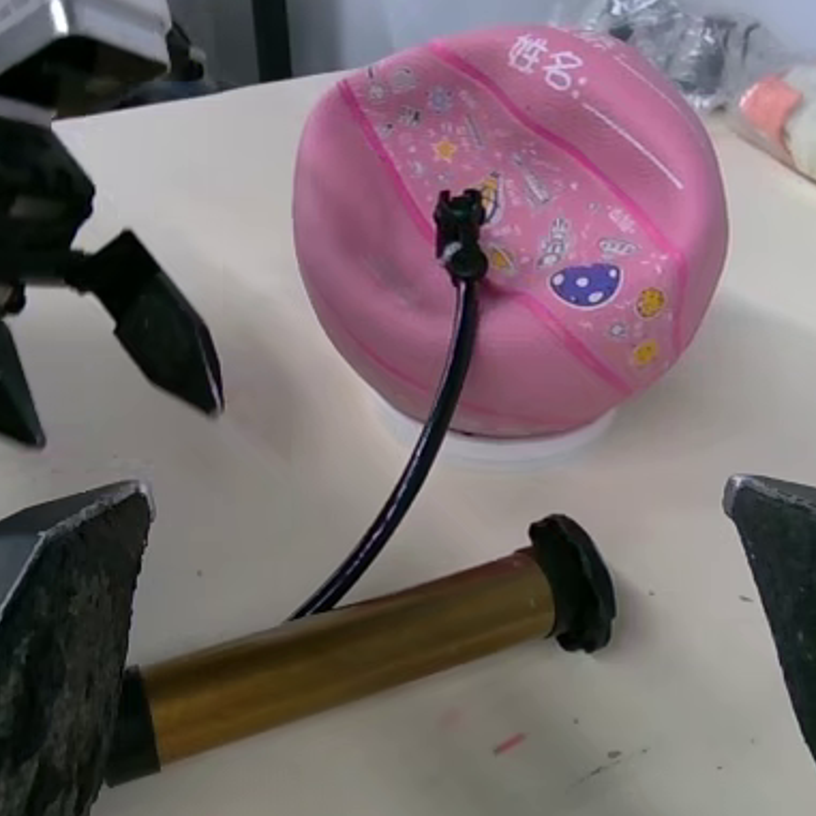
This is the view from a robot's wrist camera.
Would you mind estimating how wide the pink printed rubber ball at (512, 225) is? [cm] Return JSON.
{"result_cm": 15.0}
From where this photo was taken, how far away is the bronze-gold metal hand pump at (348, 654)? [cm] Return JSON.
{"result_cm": 23.8}
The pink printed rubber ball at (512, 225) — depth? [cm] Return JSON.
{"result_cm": 29.8}
